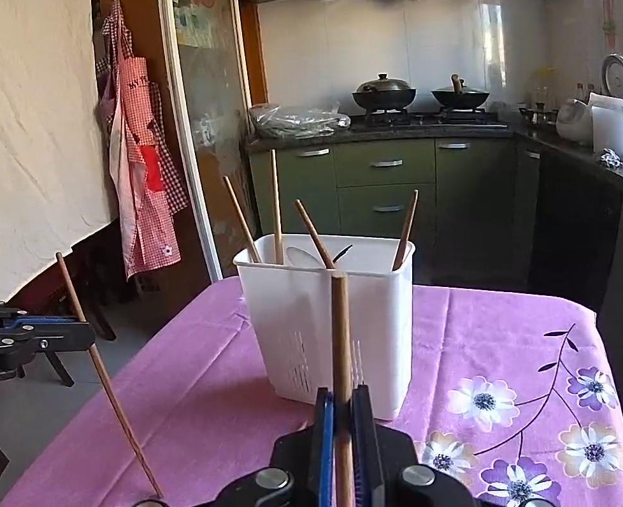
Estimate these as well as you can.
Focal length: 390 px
The red checked apron at [142, 168] lies at roughly 4.1 feet from the camera.
Seen from the camera, the wooden chopstick at [341, 372] lies at a depth of 0.4 feet.
The point at [174, 269] and the point at [566, 216] differ in depth, and the closer of them is the point at [566, 216].
From the camera's viewpoint, the farther of the point at [214, 467] and the point at [487, 46] is the point at [487, 46].
For the point at [474, 273] versus the point at [151, 415], the deeper object is the point at [474, 273].
distance from the wooden chopstick at [341, 372] to the red checked apron at [142, 168] is roughly 4.3 feet
